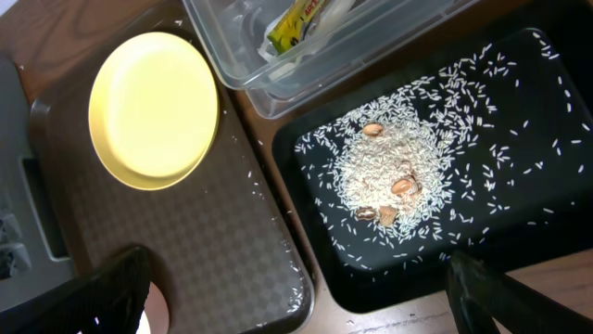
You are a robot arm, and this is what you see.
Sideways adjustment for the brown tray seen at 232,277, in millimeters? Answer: Maybe 72mm left.
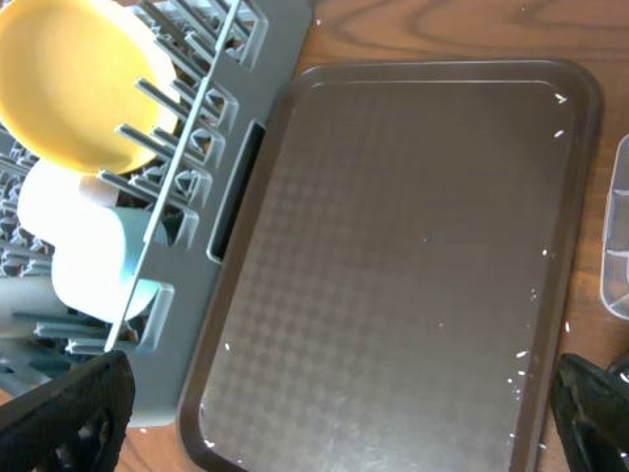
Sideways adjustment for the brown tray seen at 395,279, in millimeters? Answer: Maybe 47mm right.
